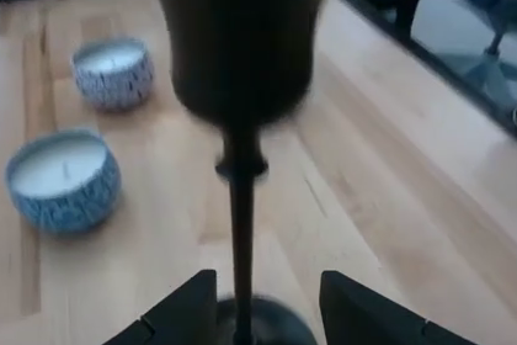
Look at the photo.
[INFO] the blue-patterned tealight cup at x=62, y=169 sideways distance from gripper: Left by 5 inches
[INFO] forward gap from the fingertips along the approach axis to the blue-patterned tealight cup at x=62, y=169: 6 inches
